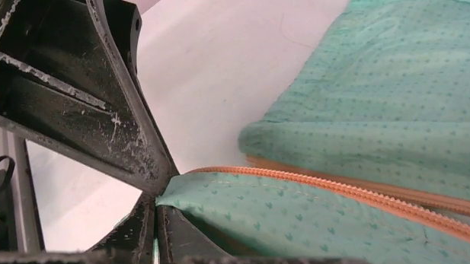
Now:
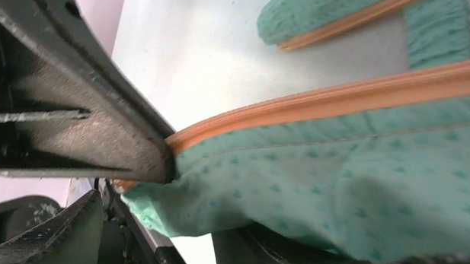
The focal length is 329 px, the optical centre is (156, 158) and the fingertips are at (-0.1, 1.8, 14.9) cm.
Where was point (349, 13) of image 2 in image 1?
[312, 169]
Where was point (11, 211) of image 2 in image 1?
out of view
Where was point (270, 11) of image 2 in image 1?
[258, 129]
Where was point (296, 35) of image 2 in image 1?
[266, 159]
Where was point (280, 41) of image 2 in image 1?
[251, 154]
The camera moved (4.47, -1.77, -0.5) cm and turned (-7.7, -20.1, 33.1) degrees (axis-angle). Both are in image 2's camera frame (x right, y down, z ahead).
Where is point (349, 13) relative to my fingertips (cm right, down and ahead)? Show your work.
In image 1: (312, 169)
Lens distortion: small
Corrected for the turn = (312, 169) rotated by (7.7, 20.1, -33.1) degrees = (447, -30)
Parallax in x = 447 - 349 = 98 px
Pixels from centre = 447 - 156 = 291 px
Depth = (focal length * move right - pixels from centre * move ahead) / parallax = (329 * 4.47 - 291 * (-0.5)) / 98 = (1470.63 - (-145.5)) / 98 = 1616.13 / 98 = 16.5 cm
Right of the camera: about 9.8 cm
Down from the camera: about -7.4 cm
From the fingertips = (right, down, depth) - fingertips = (9.8, -7.4, 16.5) - (-0.1, 1.8, 14.9) = (9.9, -9.2, 1.6) cm
Would closing now pinch that exact spot? no
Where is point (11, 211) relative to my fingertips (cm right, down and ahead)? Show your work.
In image 1: out of view, so can't triangulate
Estimated depth: about 32.7 cm
Right of the camera = (x - centre x) * depth / focal length = (11 - 156) * 32.7 / 329 = -14.4 cm
Down from the camera = (y - centre y) * depth / focal length = (211 - 158) * 32.7 / 329 = 5.3 cm
From the fingertips = (right, down, depth) - fingertips = (-14.4, 5.3, 32.7) - (-0.1, 1.8, 14.9) = (-14.3, 3.5, 17.8) cm
Would closing now pinch that exact spot? no
